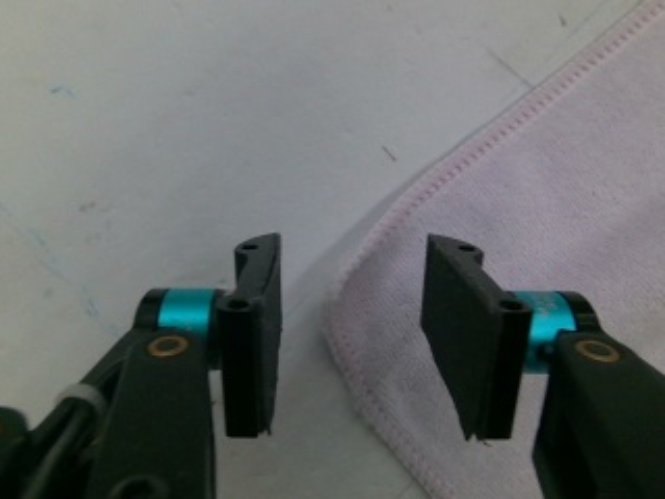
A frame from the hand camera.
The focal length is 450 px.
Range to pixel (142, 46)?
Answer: 12.8 cm, roughly.
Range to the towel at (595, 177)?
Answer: 13.1 cm, roughly.
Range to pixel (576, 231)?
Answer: 13.0 cm, roughly.
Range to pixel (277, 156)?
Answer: 12.8 cm, roughly.
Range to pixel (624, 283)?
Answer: 13.0 cm, roughly.
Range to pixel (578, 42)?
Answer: 13.4 cm, roughly.
